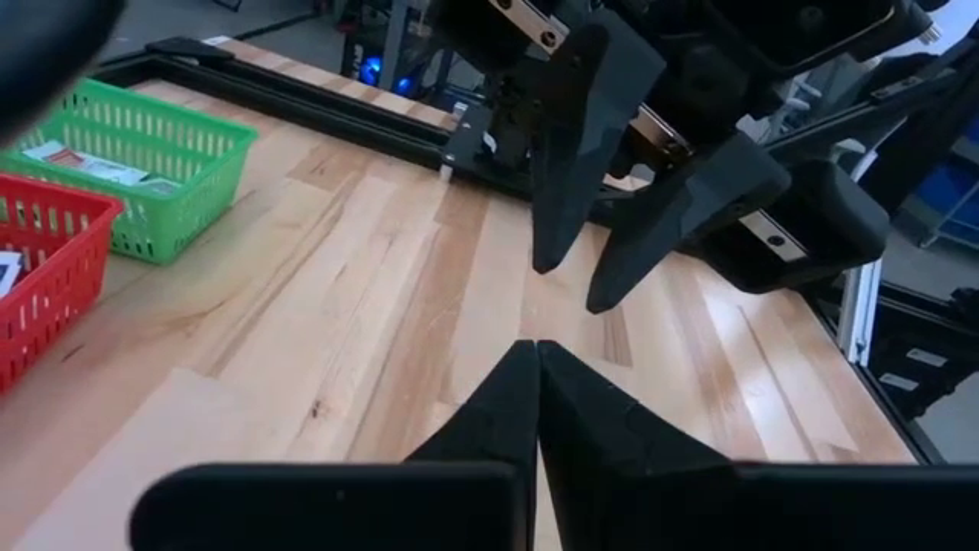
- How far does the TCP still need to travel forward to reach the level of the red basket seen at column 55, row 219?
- 14.8 centimetres
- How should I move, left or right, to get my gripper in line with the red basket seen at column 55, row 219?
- left
